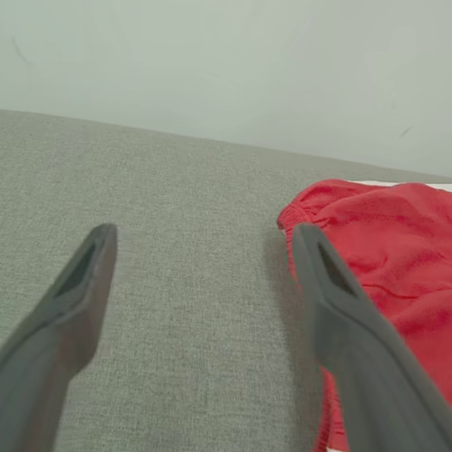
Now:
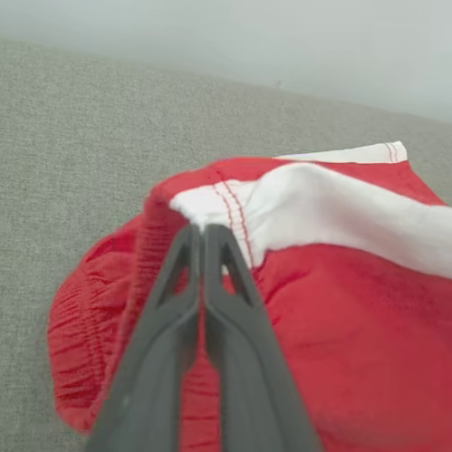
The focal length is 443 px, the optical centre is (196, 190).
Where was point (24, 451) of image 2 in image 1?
[260, 291]
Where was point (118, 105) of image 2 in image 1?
[266, 157]
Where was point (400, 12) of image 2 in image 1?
out of view
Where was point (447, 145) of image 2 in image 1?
out of view
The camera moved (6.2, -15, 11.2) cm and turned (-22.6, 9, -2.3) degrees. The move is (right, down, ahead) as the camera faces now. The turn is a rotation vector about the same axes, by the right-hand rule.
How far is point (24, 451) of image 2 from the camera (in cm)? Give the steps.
Match in image 1: (260, 291)
Lens distortion: too large to triangulate
Depth ≈ 16.9 cm
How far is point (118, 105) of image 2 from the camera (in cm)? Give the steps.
Match in image 1: (266, 157)
Lens distortion: small
With the camera's turn undone = (266, 157) rotated by (22.6, -9, 2.3) degrees = (204, -31)
Parallax in y = -31 − 105 = -136 px
Pixels from centre = -31 − 190 = -221 px
Depth = (focal length × move down − pixels from centre × move ahead) ÷ parallax = (443 × (-15) − (-221) × 11.2) ÷ (-136) = (-6645 − (-2475.2)) ÷ (-136) = -4169.8 ÷ (-136) = 30.7 cm
